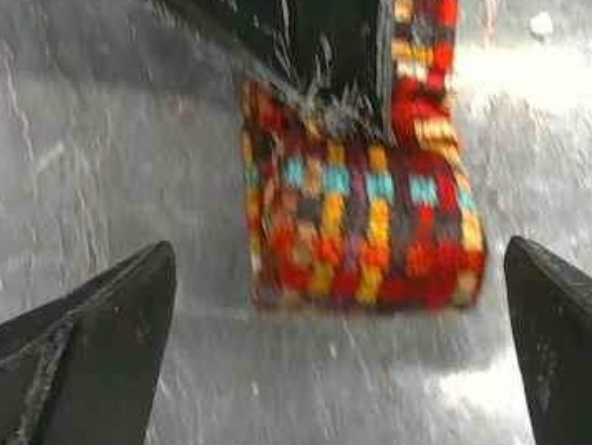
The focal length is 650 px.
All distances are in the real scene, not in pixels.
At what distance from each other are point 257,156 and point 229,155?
0.01 m

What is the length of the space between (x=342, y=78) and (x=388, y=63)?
12mm

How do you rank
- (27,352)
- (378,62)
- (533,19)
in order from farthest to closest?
(533,19) → (378,62) → (27,352)

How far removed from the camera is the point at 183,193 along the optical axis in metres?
0.20

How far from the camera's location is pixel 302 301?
165 mm

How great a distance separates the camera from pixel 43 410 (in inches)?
3.51

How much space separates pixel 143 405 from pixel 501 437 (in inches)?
4.49

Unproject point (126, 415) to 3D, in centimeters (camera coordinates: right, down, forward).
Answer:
(-3.0, 3.4, 12.1)

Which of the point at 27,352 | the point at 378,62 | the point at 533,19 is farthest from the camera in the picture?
the point at 533,19

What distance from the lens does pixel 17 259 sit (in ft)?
0.66

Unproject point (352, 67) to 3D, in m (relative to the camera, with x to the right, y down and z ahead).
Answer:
(0.014, -0.038, 0.157)

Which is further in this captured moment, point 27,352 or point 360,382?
point 360,382

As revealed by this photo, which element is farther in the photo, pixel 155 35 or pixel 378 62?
pixel 155 35

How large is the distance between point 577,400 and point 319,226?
2.86 inches

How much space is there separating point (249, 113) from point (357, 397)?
0.09m

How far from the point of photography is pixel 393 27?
145 mm

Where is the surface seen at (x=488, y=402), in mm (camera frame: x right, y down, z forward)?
(57, 53, 193)

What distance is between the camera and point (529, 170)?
0.19 meters

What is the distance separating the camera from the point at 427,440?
195 millimetres

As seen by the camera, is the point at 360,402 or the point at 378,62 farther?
the point at 360,402

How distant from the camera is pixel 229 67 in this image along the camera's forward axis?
0.633 ft

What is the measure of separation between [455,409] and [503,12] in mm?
118

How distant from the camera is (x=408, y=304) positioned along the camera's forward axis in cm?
16.3
